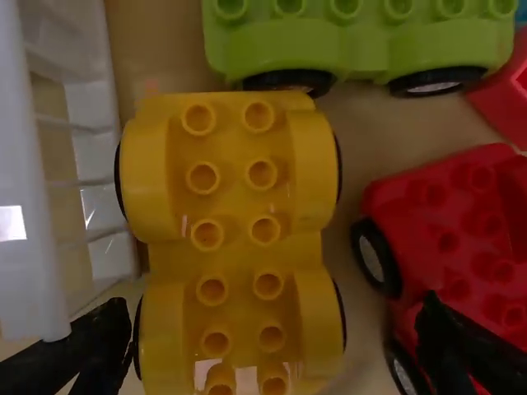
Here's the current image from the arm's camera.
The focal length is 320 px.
the yellow wheeled block at <229, 174> horizontal side vs hand: left
required lateral move for the red block at <500, 98>: right
EE-frame delta to the lime-green wheeled block at <381, 41>: right 3.4 centimeters, up 7.3 centimeters, forward 4.0 centimeters
Image-frame vertical shift to point the fingers at the red car: up
up-down alignment to the red block at <500, 98>, tool frame: up 5.6 centimeters
sensor-to-red block at <500, 98> distance: 10.9 centimeters
forward TCP travel left to the red car: 1.3 centimeters
the red car lateral displacement relative to the gripper: right 5.2 centimeters
